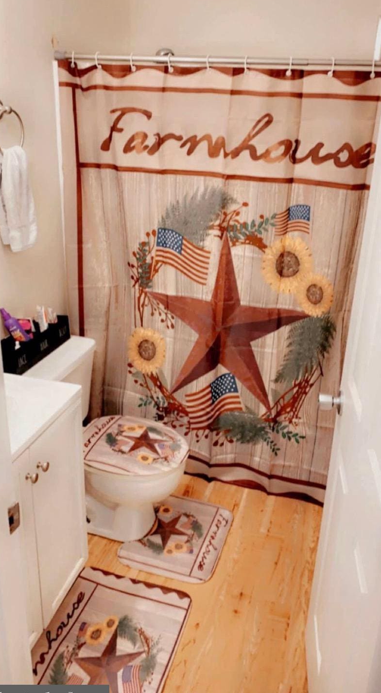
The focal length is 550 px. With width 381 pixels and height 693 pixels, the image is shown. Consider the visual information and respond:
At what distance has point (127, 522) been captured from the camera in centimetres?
220

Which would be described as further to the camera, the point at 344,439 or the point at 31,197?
the point at 31,197

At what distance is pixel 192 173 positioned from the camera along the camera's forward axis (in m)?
2.18

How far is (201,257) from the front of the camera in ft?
7.51

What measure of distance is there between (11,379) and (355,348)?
3.48 feet

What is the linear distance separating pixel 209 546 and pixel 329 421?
730 millimetres

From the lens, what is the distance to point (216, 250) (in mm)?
2266

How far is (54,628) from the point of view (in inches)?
71.5

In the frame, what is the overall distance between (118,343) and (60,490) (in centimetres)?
97

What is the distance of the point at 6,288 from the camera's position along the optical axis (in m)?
2.00

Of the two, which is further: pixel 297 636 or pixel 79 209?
pixel 79 209

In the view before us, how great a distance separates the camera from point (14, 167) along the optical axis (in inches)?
72.2

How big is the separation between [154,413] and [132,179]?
1051mm

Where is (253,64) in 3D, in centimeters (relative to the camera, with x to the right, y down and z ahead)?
(23, -101, 200)

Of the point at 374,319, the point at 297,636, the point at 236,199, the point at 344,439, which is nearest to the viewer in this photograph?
the point at 374,319

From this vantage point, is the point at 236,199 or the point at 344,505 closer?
the point at 344,505

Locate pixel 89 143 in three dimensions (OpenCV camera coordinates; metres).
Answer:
(-0.41, -0.82, 2.25)

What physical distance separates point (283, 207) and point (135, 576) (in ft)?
4.94

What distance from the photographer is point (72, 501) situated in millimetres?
1790

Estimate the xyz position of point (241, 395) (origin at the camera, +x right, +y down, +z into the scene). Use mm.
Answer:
(226, 218, 2460)

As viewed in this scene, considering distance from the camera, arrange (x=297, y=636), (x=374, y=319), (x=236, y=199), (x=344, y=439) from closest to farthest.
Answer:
(x=374, y=319)
(x=344, y=439)
(x=297, y=636)
(x=236, y=199)

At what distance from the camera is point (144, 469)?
2.00 metres

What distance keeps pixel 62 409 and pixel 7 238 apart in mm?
679
